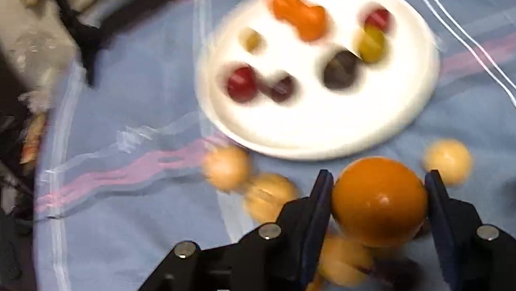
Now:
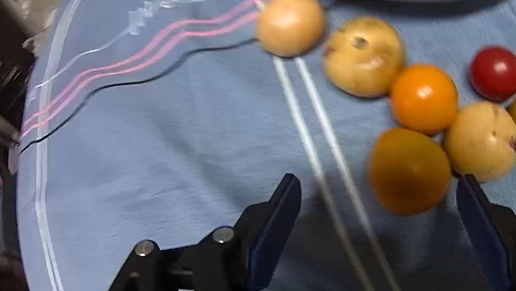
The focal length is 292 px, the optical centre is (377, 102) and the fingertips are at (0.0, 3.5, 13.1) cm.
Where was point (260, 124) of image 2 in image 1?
[212, 237]
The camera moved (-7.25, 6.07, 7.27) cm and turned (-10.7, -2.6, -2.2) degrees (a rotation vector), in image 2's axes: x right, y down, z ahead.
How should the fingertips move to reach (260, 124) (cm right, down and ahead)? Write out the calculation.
In image 1: (212, 237)
Lens distortion: too large to triangulate
Depth ≈ 15.9 cm
Right of the camera ≈ -6.8 cm
Down from the camera ≈ 1.3 cm
From the fingertips = (right, down, depth) - fingertips = (-6.8, 1.3, 15.9) - (0.0, 3.5, 13.1) = (-6.8, -2.2, 2.8) cm
If I closed now, would that point be between the fingertips? no
